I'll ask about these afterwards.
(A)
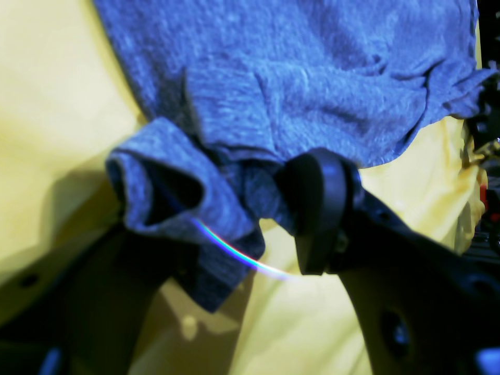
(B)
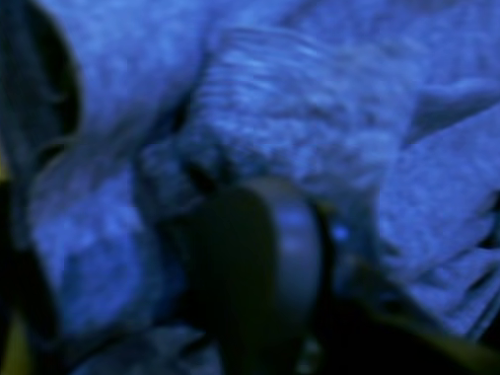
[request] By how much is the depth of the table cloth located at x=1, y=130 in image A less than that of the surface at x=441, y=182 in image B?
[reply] 14 cm.
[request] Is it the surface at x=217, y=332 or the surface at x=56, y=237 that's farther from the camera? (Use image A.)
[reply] The surface at x=217, y=332.
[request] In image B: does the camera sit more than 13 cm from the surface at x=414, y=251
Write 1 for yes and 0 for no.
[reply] 1
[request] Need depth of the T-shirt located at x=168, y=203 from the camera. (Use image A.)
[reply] 9 cm.
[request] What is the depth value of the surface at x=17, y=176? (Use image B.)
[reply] 11 cm.
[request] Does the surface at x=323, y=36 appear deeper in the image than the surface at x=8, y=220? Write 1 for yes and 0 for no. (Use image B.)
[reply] 1
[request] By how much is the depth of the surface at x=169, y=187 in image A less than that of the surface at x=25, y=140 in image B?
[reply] 3 cm.
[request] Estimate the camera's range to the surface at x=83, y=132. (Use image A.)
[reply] 11 cm.
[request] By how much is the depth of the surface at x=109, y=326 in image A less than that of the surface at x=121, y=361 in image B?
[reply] 4 cm.
